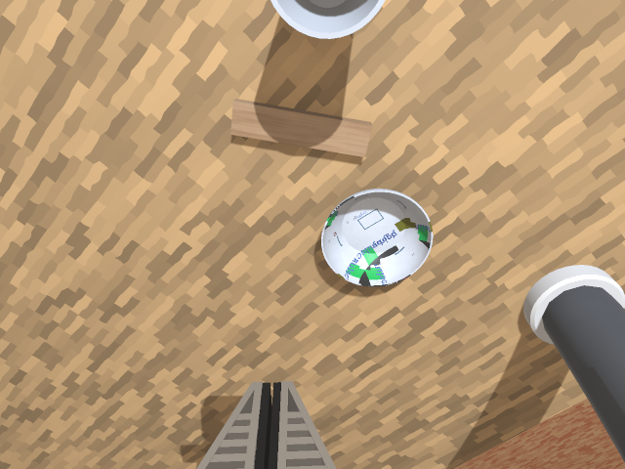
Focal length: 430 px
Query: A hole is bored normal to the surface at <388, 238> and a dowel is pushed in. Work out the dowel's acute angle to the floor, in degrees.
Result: 90
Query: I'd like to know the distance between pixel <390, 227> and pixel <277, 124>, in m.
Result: 0.141
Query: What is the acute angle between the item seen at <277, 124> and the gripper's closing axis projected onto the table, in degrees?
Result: 10
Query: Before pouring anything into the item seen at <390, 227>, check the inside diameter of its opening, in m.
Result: 0.095
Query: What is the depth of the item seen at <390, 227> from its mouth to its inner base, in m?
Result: 0.028
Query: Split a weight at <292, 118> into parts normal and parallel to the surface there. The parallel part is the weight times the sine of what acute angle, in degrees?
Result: 0
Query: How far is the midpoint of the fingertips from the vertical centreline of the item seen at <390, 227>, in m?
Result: 0.104
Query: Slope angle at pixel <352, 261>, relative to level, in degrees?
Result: 51
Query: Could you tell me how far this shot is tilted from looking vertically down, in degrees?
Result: 29
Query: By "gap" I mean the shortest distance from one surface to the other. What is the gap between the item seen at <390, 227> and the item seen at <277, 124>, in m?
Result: 0.027
